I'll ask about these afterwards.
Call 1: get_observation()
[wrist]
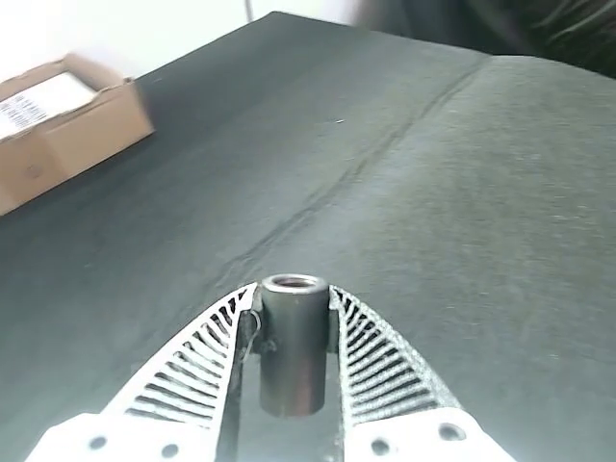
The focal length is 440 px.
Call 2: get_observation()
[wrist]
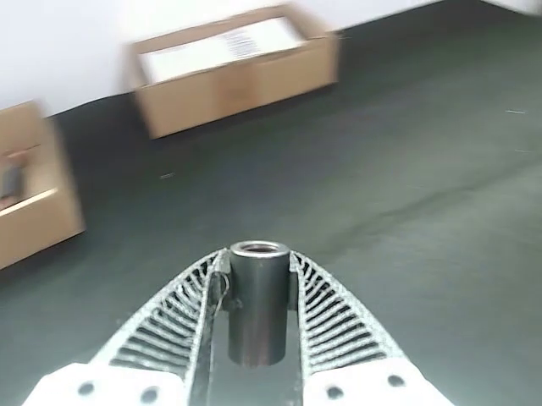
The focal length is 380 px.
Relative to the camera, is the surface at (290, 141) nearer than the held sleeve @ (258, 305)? no
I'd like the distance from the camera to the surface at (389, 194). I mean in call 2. The distance between the lens and the surface at (389, 194) is 30.1 centimeters.
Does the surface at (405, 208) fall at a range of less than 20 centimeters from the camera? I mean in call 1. no
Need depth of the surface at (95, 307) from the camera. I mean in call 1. Measured from the camera, the surface at (95, 307) is 27.2 centimeters away.
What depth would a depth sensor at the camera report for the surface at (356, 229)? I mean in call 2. The surface at (356, 229) appears at a camera distance of 28.0 centimeters.
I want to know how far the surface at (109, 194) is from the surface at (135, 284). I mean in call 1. Between the surface at (109, 194) and the surface at (135, 284), the distance is 10.6 centimeters.
